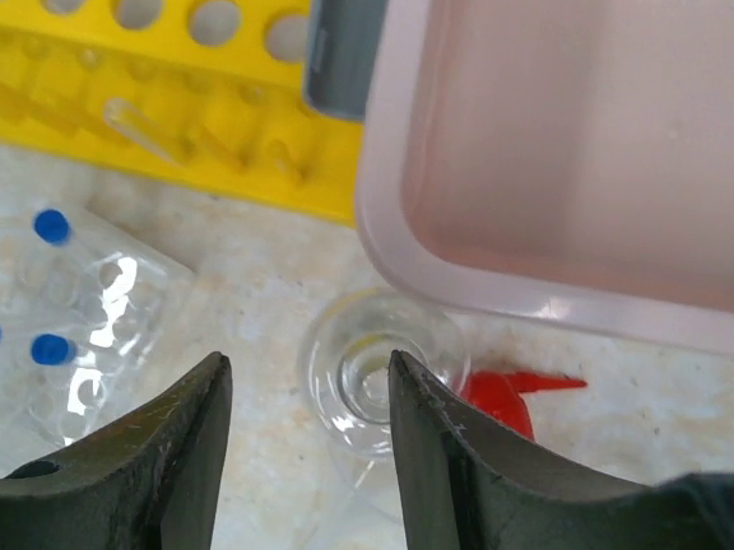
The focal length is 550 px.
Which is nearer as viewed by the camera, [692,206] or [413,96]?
[413,96]

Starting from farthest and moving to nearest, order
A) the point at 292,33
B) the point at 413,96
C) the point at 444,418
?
the point at 292,33
the point at 413,96
the point at 444,418

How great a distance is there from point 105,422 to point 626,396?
0.281 m

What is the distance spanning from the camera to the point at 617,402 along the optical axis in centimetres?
29.2

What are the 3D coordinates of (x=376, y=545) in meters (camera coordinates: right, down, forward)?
(0.005, 0.145, 0.292)

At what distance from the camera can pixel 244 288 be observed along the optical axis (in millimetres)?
298

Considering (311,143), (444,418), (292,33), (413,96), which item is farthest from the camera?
(311,143)

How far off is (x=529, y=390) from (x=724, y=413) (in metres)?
0.102

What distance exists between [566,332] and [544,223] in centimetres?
5.8

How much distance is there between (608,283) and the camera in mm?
292

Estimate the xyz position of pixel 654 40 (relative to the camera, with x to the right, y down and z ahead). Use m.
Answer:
(0.146, -0.120, 0.294)

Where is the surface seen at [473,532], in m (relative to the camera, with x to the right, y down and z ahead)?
(0.013, 0.033, 0.070)

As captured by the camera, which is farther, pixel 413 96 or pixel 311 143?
pixel 311 143

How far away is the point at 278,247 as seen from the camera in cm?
29.9

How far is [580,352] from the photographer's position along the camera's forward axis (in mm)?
294

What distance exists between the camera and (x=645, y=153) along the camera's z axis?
293 millimetres

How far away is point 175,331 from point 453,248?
0.157m

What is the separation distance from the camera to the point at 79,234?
0.300 meters

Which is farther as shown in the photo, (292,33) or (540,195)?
(540,195)

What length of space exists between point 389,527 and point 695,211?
0.228 metres

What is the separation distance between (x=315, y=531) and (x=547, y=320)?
8.11 inches

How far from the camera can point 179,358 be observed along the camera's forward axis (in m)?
0.298

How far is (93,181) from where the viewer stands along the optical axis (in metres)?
0.302
